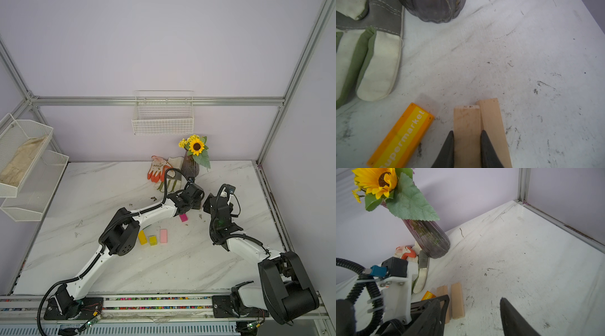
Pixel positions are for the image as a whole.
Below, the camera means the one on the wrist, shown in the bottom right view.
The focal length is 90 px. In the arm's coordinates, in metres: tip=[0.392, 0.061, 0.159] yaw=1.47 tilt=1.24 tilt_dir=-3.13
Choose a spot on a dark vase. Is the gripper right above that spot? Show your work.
Dark vase: at (432, 240)
Spot straight below the gripper: (491, 324)
Gap right in the picture ~ -0.146 m
Gap up in the picture ~ 0.206 m
Picture right, in the arm's axes = (cos(yaw), sin(yaw)) = (cos(1.47), sin(1.47)) = (0.101, 0.995)
Picture up, in the arm's axes = (-sin(yaw), cos(yaw)) = (-0.995, 0.101)
Move = gap right * picture right + gap up * picture up = -0.146 * (0.101, 0.995) + 0.206 * (-0.995, 0.101) = (-0.220, -0.124) m
Goal = tip + move = (0.392, 0.061) + (-0.220, -0.124) = (0.172, -0.063) m
Distance to move = sqrt((-0.220)**2 + (-0.124)**2) = 0.253 m
Lined up (within 0.02 m)? 0.253 >= 0.02, so no
